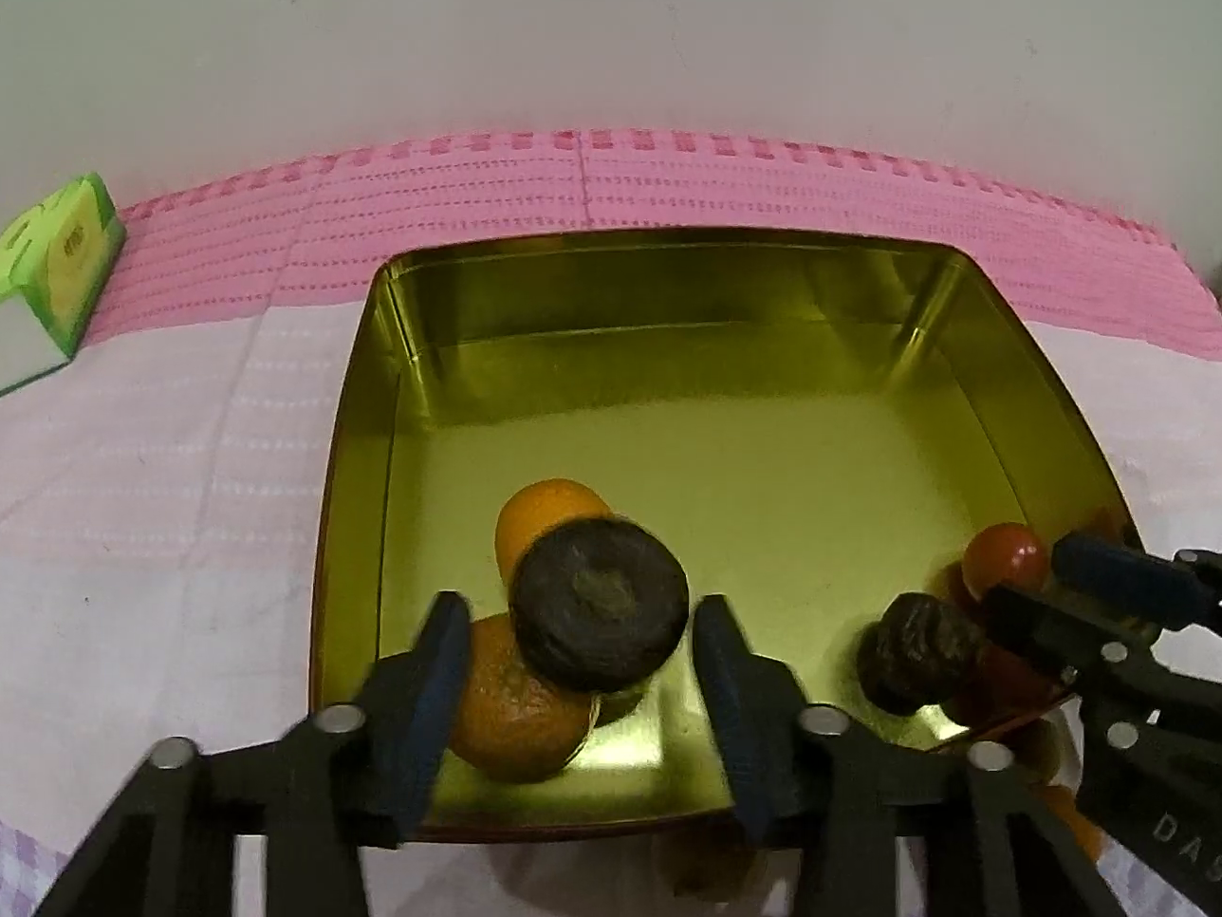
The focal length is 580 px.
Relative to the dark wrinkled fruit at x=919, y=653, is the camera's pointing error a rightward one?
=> no
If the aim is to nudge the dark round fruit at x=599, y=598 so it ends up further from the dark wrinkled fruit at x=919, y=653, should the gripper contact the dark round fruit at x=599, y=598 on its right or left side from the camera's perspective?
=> right
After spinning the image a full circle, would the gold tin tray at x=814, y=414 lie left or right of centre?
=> right
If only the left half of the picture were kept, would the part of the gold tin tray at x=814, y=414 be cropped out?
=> yes
